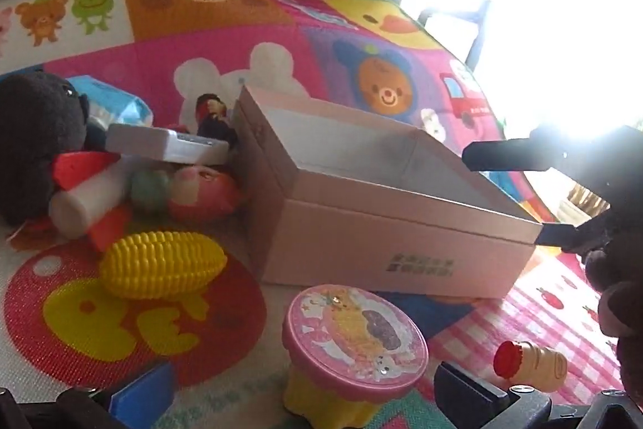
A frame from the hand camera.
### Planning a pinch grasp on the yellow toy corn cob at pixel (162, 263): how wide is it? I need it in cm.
~3 cm

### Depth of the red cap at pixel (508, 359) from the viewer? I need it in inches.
~8 in

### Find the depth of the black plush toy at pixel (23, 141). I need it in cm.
~17 cm

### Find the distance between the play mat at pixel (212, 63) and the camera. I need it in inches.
~15 in

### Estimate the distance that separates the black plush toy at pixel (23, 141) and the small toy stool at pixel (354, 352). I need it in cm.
~19 cm

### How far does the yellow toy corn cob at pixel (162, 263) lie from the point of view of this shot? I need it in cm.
~18 cm

